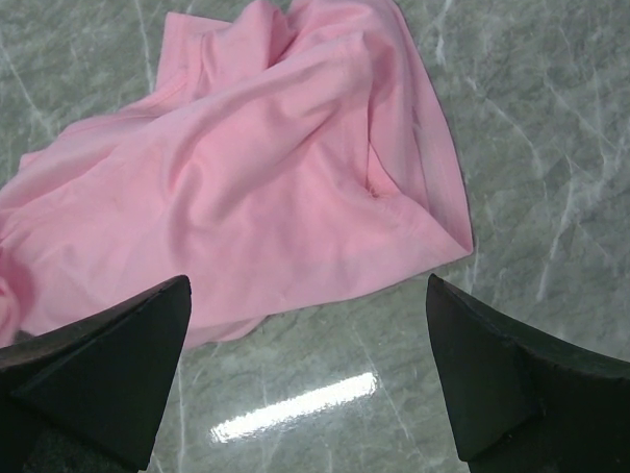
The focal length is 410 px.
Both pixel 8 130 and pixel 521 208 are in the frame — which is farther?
pixel 8 130

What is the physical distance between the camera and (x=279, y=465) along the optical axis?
31.5 centimetres

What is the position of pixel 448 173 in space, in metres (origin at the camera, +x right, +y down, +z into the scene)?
(0.092, -0.044, 0.282)

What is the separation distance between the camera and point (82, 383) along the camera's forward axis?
3.33 inches

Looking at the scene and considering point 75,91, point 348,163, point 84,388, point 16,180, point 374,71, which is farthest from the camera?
point 75,91

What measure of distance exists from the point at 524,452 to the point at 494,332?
2.4 centimetres

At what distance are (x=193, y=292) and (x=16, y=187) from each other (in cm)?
17.2

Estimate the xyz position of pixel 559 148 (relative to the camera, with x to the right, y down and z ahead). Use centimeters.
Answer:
(16.2, -5.8, 26.7)

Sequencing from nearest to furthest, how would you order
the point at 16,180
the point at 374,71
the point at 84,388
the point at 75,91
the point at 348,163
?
the point at 84,388
the point at 374,71
the point at 348,163
the point at 16,180
the point at 75,91

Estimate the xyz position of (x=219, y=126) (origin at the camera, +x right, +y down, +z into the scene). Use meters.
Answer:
(-0.064, -0.073, 0.274)

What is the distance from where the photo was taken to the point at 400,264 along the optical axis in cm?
27.8

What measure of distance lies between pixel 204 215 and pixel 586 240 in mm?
254

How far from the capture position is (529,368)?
7.5 cm

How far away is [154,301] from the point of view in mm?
121

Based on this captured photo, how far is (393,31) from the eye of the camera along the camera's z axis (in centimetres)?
27.4

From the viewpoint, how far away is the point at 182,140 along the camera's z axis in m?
0.278

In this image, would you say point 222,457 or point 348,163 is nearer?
point 348,163

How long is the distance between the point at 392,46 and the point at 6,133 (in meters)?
0.370

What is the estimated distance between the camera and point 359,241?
0.285 meters

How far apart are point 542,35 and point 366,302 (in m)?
0.218

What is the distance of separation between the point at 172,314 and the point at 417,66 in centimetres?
24.7

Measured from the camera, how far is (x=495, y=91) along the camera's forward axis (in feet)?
0.912

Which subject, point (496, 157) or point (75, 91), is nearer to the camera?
point (496, 157)
